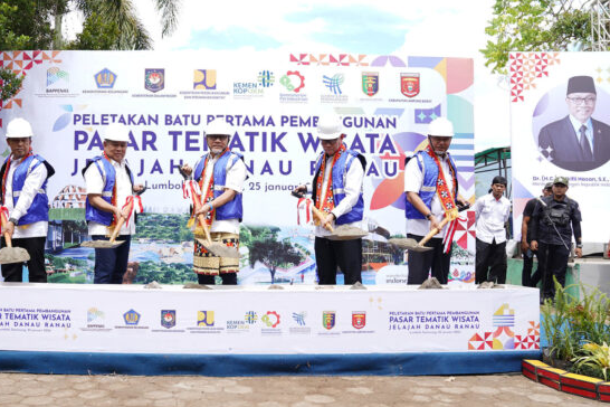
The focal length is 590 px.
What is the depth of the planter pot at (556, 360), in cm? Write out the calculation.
Edge pixels: (542, 352), (570, 370)
Actual span ≈ 21.0 cm
Span in the image = √((570 - 542)² + (370 - 352)²) = 33 px
Depth = focal length × actual span / span in the image = 590 × 21.0 / 33 = 375.5 cm
